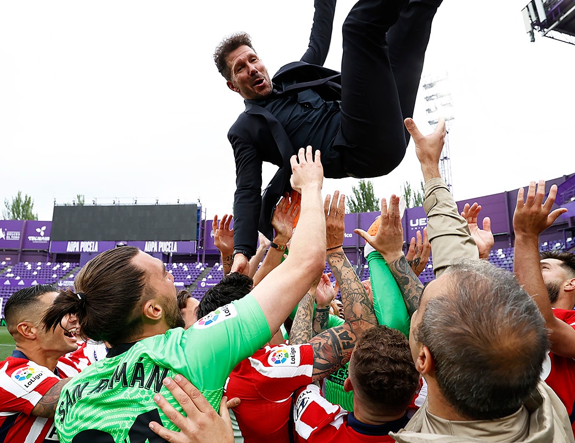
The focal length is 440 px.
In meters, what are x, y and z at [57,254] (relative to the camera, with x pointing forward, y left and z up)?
(34.51, 18.73, -2.66)

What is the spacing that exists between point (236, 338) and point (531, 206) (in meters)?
1.62

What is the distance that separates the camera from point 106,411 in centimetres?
141

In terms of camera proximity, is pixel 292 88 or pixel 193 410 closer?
pixel 193 410

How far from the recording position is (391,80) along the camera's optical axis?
232 cm

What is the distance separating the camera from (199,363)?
1375 millimetres

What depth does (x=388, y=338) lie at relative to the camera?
6.64ft

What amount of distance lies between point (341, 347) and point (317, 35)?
2.35 metres

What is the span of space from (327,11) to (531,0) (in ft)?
71.8

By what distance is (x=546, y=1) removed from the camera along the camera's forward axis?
20.0 meters

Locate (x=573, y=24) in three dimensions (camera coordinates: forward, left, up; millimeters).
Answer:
(20319, -12690, 8772)

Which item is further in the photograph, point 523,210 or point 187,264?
point 187,264

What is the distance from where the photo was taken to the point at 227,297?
8.33 ft

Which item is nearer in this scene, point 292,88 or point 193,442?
point 193,442

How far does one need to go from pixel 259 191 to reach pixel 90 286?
151 centimetres

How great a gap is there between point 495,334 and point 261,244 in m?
2.71

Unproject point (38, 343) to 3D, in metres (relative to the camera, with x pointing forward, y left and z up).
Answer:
(2.73, 1.61, -0.79)

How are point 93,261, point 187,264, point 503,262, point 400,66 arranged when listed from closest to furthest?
1. point 93,261
2. point 400,66
3. point 503,262
4. point 187,264

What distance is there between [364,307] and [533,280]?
2.94 ft

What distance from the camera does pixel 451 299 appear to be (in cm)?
136

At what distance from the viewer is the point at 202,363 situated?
4.51ft

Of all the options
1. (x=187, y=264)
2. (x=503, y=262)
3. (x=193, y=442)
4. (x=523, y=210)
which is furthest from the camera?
(x=187, y=264)

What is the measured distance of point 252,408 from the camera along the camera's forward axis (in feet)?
6.52
